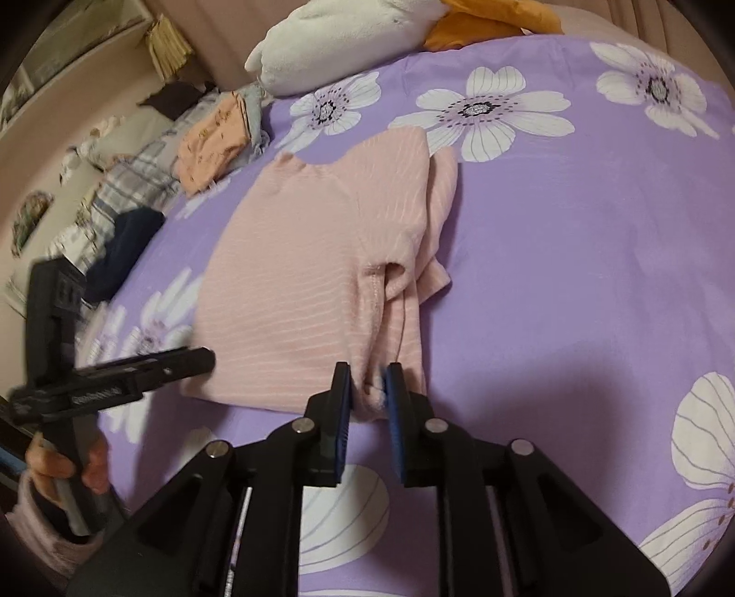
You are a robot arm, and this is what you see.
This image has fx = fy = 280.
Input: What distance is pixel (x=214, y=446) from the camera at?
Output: 6.3 centimetres
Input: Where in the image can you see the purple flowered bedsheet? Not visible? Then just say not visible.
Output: (x=573, y=253)
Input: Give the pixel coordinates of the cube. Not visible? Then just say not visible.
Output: not visible
